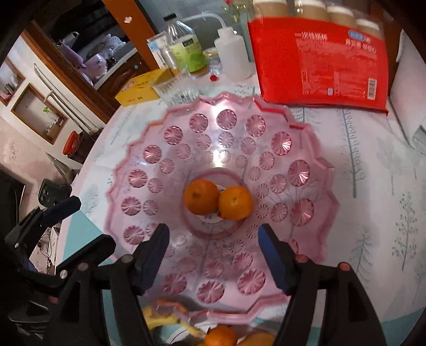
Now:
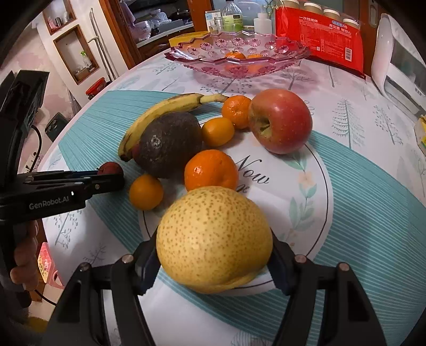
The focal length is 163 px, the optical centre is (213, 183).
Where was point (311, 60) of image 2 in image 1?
[318, 108]
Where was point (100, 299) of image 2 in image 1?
on the gripper
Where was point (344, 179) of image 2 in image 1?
out of view
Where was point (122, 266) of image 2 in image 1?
on the gripper
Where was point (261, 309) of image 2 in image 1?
out of view
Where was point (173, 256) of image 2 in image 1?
out of view
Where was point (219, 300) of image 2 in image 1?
out of view
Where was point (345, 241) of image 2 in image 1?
out of view
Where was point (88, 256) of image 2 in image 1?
out of view
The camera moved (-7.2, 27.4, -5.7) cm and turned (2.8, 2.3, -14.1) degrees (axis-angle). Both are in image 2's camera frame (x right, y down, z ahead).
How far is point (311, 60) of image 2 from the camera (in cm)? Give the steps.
In image 1: (318, 108)
Lens distortion: too large to triangulate
Depth: about 29.9 cm
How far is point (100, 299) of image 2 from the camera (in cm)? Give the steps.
In image 1: it moves with the camera, so can't triangulate
Depth: about 5.5 cm
